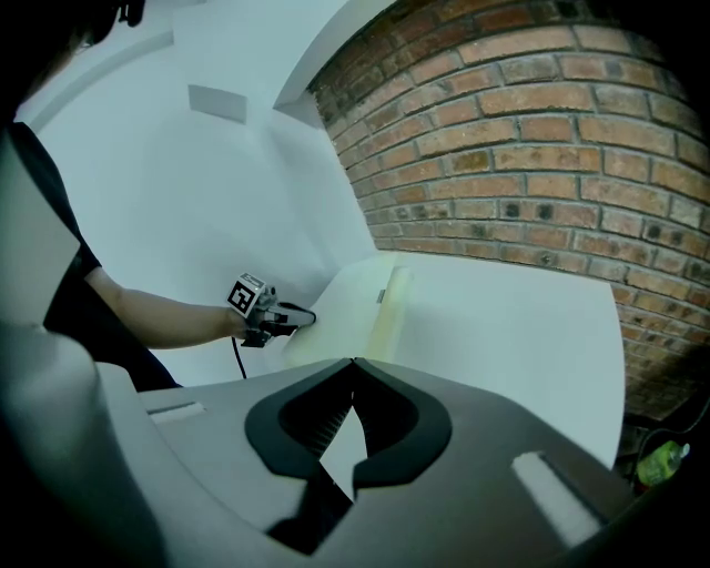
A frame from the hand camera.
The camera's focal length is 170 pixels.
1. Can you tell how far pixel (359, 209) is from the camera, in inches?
Maybe 25.6 inches.
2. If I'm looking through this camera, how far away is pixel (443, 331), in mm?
Looks like 330 millimeters.
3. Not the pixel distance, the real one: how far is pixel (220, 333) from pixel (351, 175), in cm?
Around 62.9 centimeters.
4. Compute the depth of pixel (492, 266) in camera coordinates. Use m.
It's roughly 0.387 meters from the lens.
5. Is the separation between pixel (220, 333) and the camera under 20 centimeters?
Nope
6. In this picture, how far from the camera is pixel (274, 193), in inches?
About 22.6 inches from the camera.
